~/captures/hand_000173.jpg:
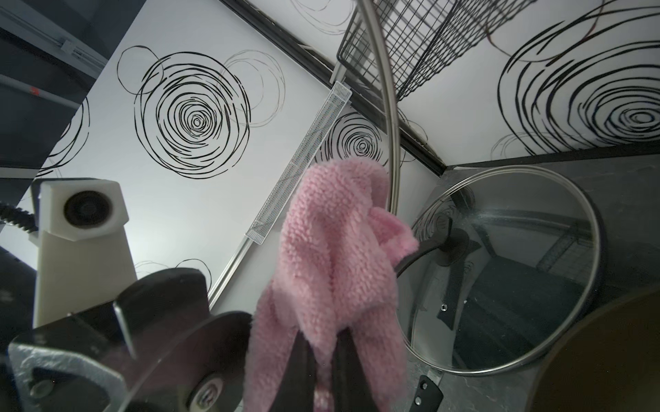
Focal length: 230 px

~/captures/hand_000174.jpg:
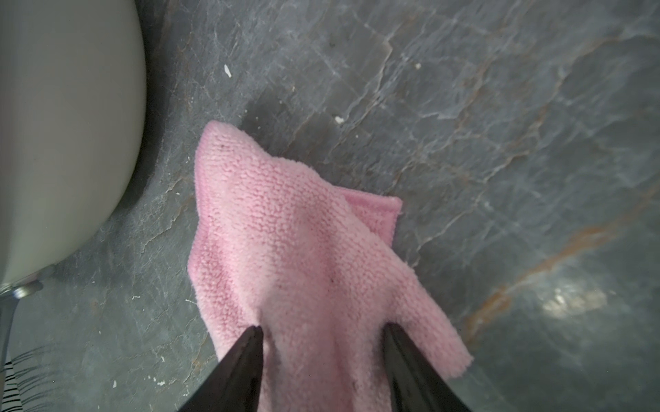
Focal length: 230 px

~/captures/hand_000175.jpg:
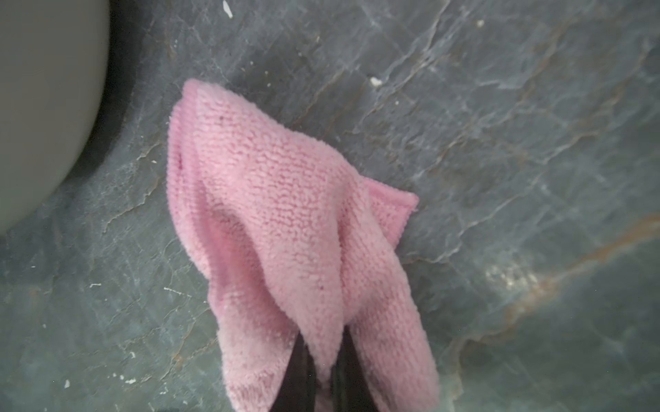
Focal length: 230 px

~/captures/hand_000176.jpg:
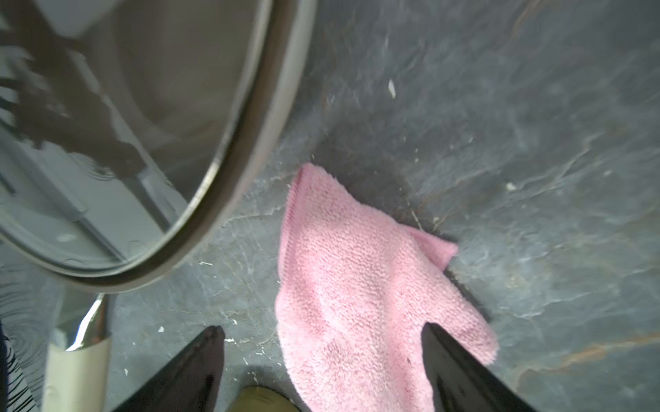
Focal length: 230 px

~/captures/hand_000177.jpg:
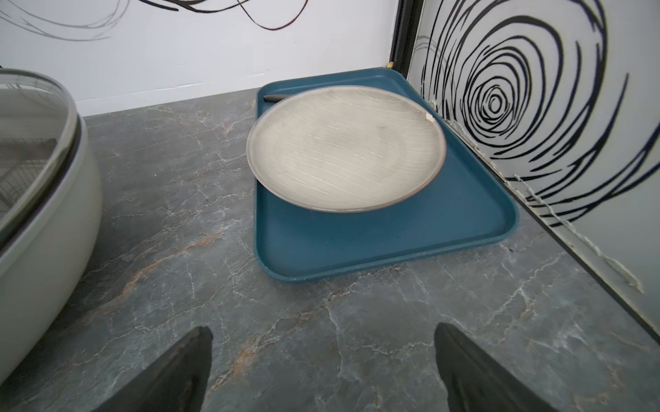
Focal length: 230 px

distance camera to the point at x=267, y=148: 255 mm
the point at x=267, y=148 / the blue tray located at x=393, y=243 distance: 161 mm
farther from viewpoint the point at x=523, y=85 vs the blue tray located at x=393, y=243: the point at x=523, y=85
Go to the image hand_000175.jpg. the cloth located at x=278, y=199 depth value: 74 mm
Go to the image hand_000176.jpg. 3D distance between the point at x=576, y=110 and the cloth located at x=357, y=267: 129 mm
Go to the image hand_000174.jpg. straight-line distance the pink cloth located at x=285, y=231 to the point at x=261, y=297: 27 mm
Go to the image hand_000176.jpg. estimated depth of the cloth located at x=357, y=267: 130 mm
